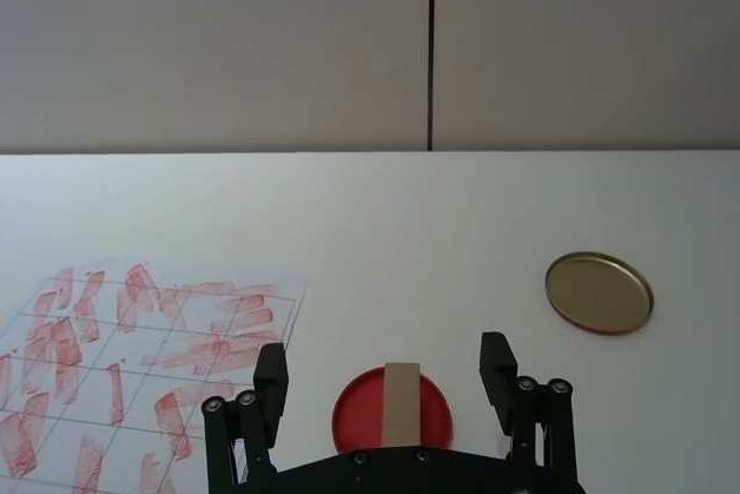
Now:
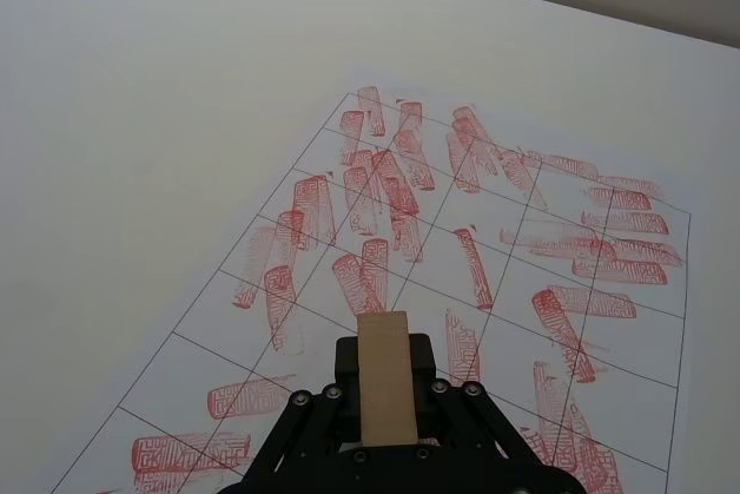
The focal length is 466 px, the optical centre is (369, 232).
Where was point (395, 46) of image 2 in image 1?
[94, 230]
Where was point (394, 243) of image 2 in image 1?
[54, 392]
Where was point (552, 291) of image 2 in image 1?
[173, 393]
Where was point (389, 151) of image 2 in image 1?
[67, 318]
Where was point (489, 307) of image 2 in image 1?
[120, 421]
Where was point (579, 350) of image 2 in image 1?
[182, 435]
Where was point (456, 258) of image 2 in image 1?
[102, 390]
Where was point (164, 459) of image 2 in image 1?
out of view
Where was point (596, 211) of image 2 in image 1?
[224, 319]
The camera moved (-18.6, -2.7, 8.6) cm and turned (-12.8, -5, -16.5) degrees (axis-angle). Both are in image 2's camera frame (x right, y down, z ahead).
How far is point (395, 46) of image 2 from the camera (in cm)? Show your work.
Same point in image 1: (94, 230)
Lens distortion: small
Corrected for the turn = (94, 230) rotated by (12.8, 5, 16.5) degrees = (162, 55)
Parallax in x = 162 - 395 = -233 px
Pixels from centre = 162 - 369 = -207 px
Depth = (focal length * move right - pixels from centre * move ahead) / parallax = (466 * (-18.6) - (-207) * 8.6) / (-233) = (-8667.6 - (-1780.2)) / (-233) = -6887.4 / (-233) = 29.6 cm
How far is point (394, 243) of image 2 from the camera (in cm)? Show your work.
Same point in image 1: (54, 392)
Lens distortion: small
Corrected for the turn = (54, 392) rotated by (12.8, 5, 16.5) degrees = (102, 197)
Parallax in x = 102 - 394 = -292 px
Pixels from centre = 102 - 369 = -267 px
Depth = (focal length * move right - pixels from centre * move ahead) / parallax = (466 * (-18.6) - (-267) * 8.6) / (-292) = (-8667.6 - (-2296.2)) / (-292) = -6371.4 / (-292) = 21.8 cm
